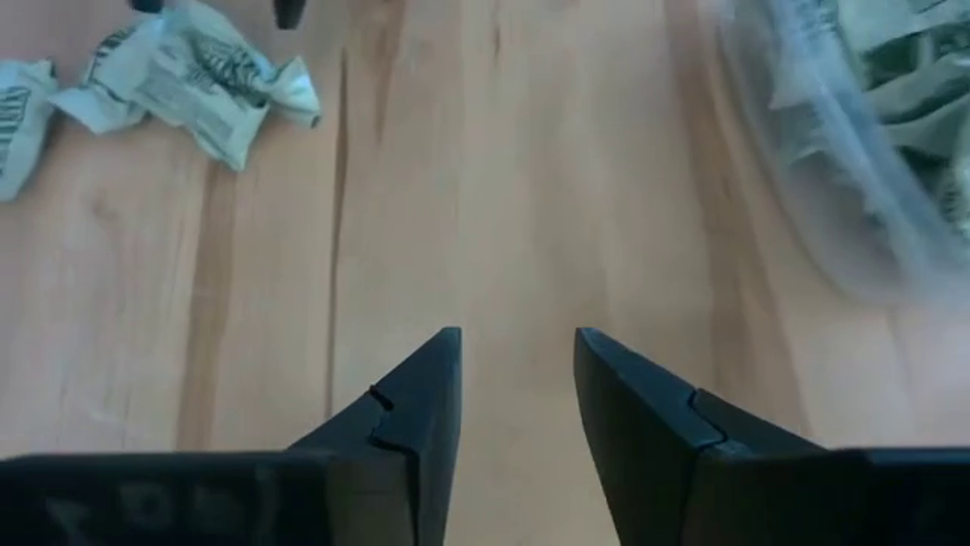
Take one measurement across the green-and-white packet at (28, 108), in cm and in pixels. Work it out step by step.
Physical span ≈ 3.9 cm
Edge pixels: (28, 64), (28, 178)
Apparent span = 178 - 64 = 114 px
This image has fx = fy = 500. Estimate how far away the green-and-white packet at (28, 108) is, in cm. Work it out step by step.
Distance = focal length * physical span / apparent span = 500 * 3.9 / 114 = 17.1 cm
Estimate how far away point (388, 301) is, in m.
0.15
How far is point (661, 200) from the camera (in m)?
0.16
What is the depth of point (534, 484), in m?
0.14
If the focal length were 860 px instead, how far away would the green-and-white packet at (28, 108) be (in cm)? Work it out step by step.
Distance = focal length * physical span / apparent span = 860 * 3.9 / 114 = 29.4 cm
